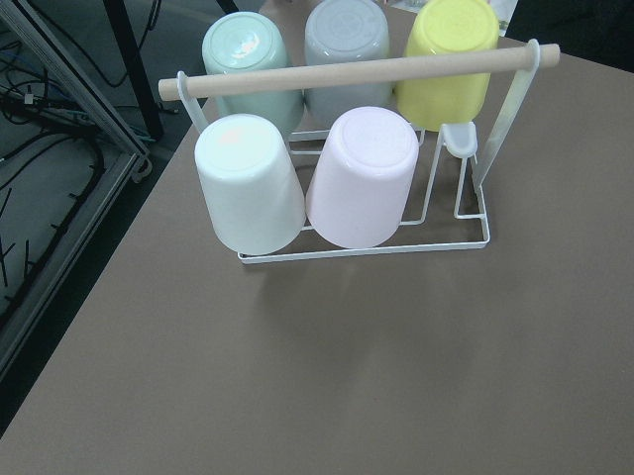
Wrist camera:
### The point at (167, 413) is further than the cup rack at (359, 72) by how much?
10.7 centimetres

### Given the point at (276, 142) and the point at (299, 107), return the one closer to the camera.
the point at (276, 142)

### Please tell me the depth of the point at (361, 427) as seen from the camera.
37.5 centimetres

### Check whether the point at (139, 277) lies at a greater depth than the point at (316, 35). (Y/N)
Y

